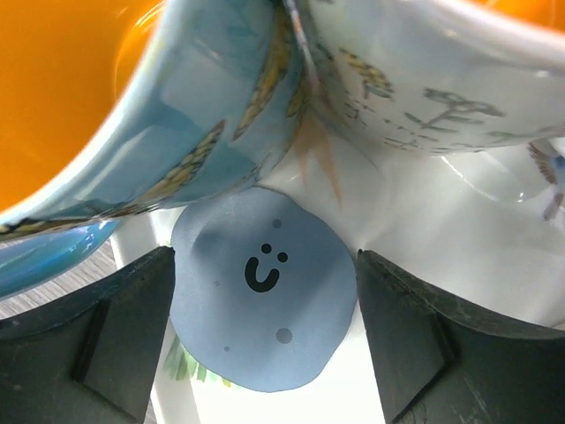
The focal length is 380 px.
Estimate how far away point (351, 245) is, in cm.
15.4
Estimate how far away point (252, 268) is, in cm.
16.2
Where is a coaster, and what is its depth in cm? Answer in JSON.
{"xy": [264, 299], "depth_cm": 16.3}
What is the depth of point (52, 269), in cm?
13.2
